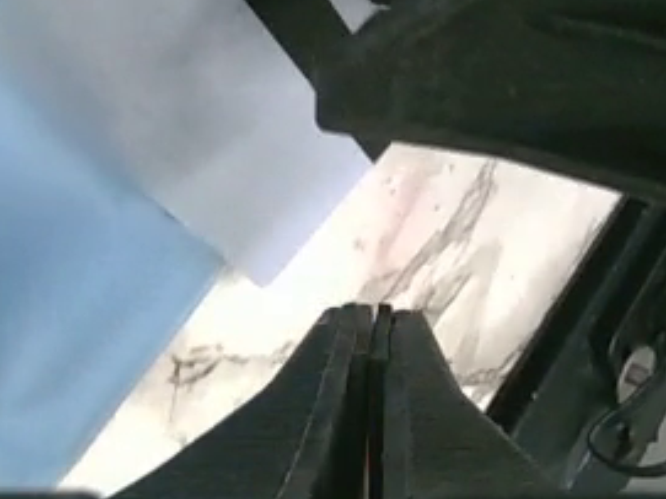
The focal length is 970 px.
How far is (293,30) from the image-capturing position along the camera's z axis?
17.6 centimetres

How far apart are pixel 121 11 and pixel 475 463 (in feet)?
0.324

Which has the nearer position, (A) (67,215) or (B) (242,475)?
(B) (242,475)

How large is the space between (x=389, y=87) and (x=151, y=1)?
4.3cm

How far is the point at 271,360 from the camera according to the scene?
8.82 inches

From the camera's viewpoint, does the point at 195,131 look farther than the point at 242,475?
Yes

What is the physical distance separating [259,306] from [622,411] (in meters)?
0.222

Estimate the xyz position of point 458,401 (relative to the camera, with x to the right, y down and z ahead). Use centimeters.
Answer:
(1.3, 1.6, 10.1)

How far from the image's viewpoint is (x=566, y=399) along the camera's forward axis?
0.361 m

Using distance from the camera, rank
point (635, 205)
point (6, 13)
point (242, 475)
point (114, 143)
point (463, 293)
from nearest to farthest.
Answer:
point (242, 475)
point (6, 13)
point (114, 143)
point (463, 293)
point (635, 205)

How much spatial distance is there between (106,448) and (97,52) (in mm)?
82

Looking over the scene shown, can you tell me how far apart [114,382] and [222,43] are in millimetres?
69

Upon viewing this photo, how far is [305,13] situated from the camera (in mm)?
176

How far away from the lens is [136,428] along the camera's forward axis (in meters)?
0.199

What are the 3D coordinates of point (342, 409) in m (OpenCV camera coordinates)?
(0.001, 0.016, 0.101)

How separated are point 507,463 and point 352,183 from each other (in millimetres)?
126

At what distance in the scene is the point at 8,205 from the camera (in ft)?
0.490

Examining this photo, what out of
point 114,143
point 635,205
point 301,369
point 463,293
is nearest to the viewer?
point 301,369

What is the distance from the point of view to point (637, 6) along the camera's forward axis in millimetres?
125

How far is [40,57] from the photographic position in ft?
0.475

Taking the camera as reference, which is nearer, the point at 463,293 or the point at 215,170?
the point at 215,170

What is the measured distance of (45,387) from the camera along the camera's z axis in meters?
0.173

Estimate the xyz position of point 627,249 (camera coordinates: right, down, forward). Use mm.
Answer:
(111, 0, 355)
